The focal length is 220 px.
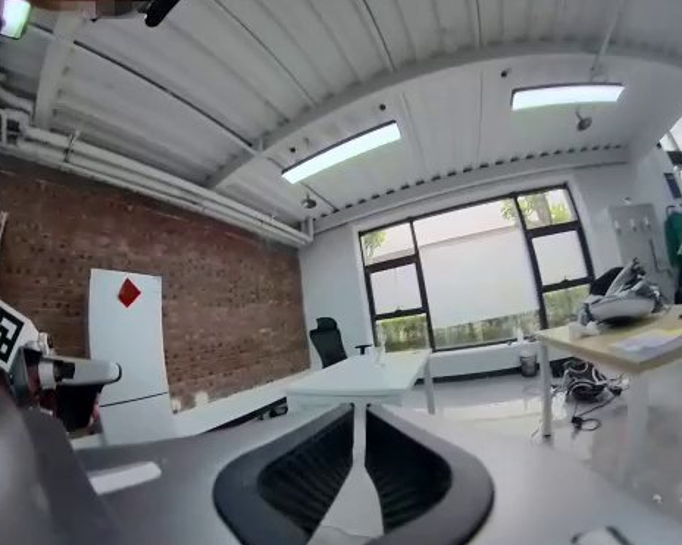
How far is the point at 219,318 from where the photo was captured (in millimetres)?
2408

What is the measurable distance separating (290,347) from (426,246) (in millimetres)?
2643

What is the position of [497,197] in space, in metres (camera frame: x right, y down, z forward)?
(2.322, -1.193, 2.819)

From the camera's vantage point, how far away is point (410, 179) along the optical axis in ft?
9.673

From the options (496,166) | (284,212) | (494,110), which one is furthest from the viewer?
(284,212)

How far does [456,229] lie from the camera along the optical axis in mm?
3087

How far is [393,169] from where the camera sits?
2727 millimetres

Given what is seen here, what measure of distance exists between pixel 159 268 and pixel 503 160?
14.177 feet

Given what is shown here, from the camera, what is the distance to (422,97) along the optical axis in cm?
166.7

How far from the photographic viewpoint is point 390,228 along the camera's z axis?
3.590 m

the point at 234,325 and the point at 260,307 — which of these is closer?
the point at 234,325

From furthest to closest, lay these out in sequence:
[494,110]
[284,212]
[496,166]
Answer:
[284,212] > [496,166] > [494,110]

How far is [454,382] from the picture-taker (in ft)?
8.216

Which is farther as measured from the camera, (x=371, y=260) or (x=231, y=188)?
(x=371, y=260)

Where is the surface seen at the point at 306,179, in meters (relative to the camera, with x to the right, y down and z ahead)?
(-0.449, -1.183, 2.761)

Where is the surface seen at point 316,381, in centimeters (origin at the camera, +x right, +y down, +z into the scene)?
(-12.5, 52.0, 98.8)

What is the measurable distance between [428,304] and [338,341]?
4.788 feet

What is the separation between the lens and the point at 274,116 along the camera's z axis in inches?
70.44

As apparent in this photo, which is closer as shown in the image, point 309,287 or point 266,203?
point 266,203

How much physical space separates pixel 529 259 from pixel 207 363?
14.098 ft

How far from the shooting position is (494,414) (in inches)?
55.46

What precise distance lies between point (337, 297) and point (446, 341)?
1844 millimetres

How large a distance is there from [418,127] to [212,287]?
284.2 centimetres
